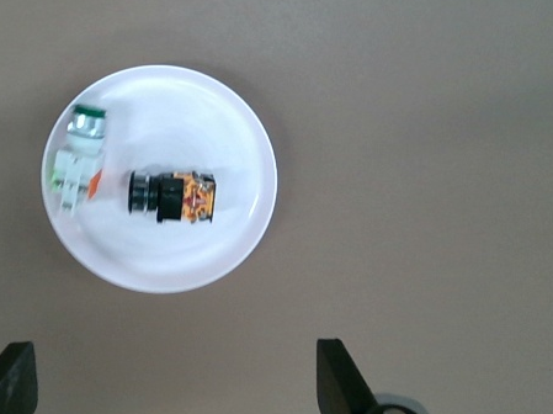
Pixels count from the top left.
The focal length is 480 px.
Should the jaws be shifted right to match up with the switch at x=174, y=197? (Y/N)
N.

how far do the fingers have to go forward to get to the switch at x=174, y=197
No need to be exact.
209 mm.

Seen from my wrist camera, is the switch at x=174, y=197 above or below my line, and how far? No need to be exact.
Up: 19 mm.

